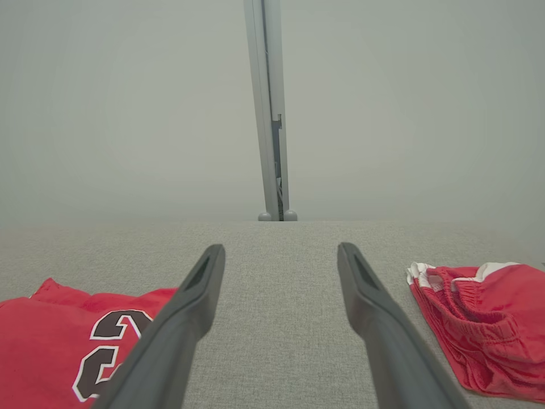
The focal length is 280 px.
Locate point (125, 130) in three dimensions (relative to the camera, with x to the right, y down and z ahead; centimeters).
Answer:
(-39.3, -19.5, 76.2)

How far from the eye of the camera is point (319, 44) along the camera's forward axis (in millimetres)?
636

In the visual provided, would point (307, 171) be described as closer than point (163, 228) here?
No

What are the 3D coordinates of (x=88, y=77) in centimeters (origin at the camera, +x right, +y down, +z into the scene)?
(-45.7, -31.5, 71.6)

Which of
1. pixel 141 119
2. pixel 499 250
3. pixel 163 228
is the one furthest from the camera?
pixel 141 119

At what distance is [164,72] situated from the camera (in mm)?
692

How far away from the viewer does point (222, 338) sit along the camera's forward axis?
0.273 metres

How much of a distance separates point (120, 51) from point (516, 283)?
2.822ft

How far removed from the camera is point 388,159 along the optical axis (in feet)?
2.342

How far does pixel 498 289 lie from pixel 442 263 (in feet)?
0.305

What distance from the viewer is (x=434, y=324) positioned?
0.875ft

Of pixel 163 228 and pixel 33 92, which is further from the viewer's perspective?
pixel 33 92

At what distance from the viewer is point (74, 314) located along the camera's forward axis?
0.854 ft

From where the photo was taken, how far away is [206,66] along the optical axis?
2.221 ft

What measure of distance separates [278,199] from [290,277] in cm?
46.8

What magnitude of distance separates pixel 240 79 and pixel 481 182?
65.2cm

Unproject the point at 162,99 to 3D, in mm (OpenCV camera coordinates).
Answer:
(-274, -259, 718)

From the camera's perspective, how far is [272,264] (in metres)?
0.377

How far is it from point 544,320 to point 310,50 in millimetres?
628

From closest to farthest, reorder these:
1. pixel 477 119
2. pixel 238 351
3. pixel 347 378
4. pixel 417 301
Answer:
pixel 347 378 < pixel 238 351 < pixel 417 301 < pixel 477 119

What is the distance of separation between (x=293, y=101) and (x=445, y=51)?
1.119ft

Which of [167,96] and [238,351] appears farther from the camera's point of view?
[167,96]

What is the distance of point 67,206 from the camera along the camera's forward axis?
88.0 centimetres
